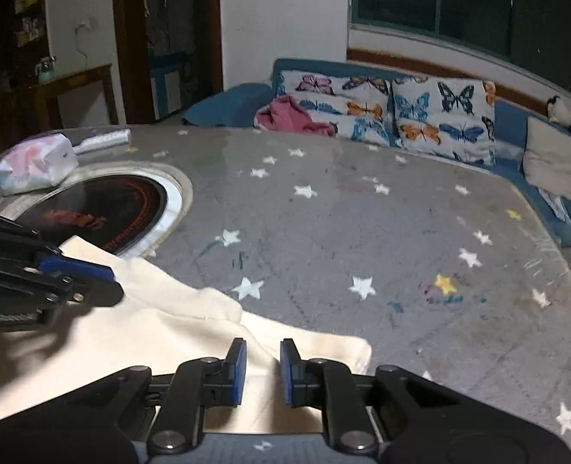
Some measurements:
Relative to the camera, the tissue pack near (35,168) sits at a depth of 0.37 meters.
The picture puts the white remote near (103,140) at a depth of 0.52 meters.
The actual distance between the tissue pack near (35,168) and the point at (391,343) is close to 0.51 meters.
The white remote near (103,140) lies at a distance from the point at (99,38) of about 2.19 meters.
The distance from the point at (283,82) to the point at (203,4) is 2.51 meters.
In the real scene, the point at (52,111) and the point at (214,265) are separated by 2.84 meters, point to point.
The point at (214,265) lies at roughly 0.26 meters from the camera.
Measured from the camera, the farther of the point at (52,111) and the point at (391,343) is the point at (52,111).
